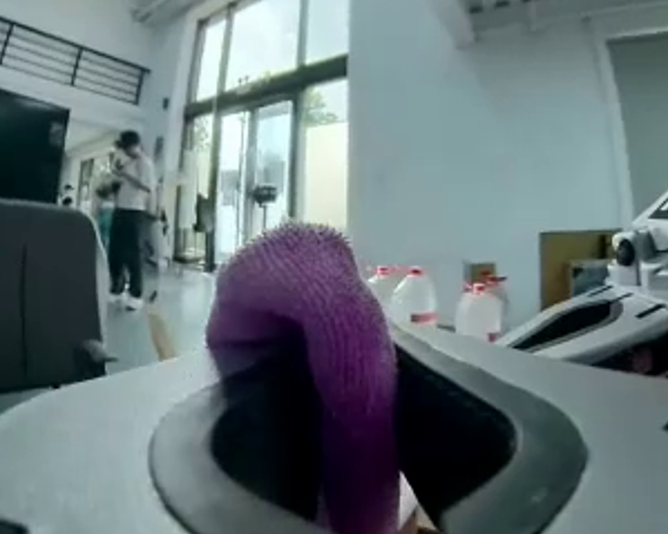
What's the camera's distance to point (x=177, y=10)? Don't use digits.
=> Four hundred sixty-three centimetres.
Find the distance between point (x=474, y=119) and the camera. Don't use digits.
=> Two hundred fifty-six centimetres.
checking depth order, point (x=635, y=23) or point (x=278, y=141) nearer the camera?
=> Point (x=635, y=23).
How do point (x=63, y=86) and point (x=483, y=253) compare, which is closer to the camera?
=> Point (x=483, y=253).
